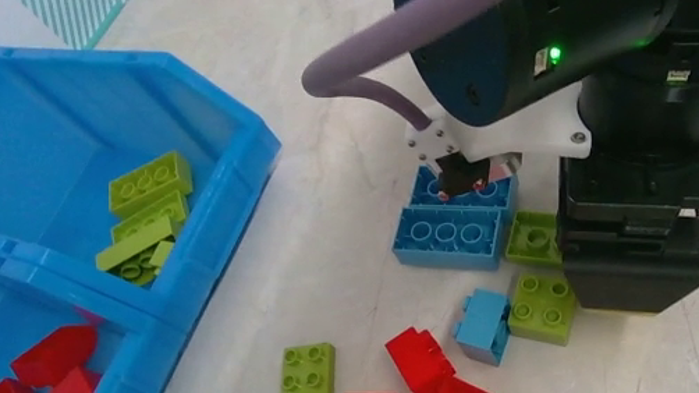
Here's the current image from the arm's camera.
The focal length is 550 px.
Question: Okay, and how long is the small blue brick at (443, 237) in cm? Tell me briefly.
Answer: close to 6.7 cm

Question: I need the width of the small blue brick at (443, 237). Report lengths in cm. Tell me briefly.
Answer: Around 3.7 cm, I'd say.

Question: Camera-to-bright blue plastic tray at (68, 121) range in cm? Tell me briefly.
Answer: Somewhere near 47.3 cm.

